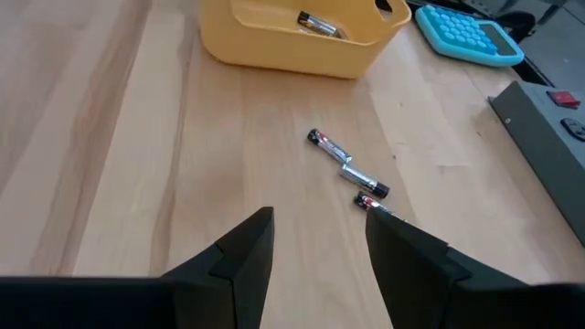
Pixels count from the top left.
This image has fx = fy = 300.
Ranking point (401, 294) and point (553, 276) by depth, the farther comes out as point (553, 276).
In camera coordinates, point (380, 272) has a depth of 0.092 meters.
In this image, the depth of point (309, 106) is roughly 0.286 meters.
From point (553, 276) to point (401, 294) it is 0.257 meters.
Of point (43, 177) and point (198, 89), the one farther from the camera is point (198, 89).
